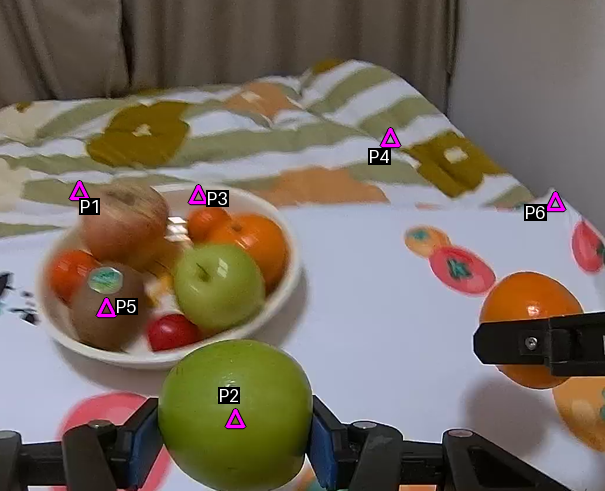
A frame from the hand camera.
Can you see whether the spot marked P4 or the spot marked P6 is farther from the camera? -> spot marked P4
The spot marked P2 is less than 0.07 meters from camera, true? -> no
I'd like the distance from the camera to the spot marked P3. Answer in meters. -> 0.373
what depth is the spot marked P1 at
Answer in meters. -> 0.773
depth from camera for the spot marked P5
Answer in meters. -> 0.250
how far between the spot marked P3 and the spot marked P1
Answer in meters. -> 0.530
